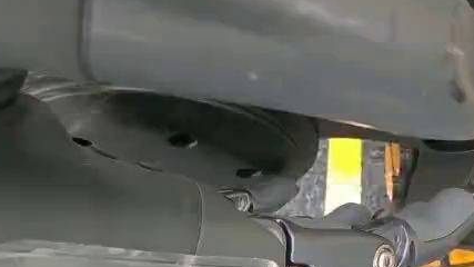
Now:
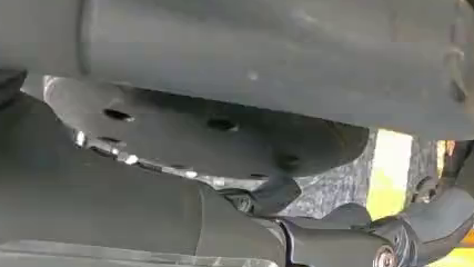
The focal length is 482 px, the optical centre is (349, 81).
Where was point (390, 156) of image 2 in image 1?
[341, 194]
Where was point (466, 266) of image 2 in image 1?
out of view
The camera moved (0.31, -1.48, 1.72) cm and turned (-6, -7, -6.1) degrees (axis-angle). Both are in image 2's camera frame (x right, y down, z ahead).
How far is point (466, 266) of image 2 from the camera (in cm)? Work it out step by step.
Same point in image 1: out of view, so can't triangulate
Depth ≈ 60.4 cm
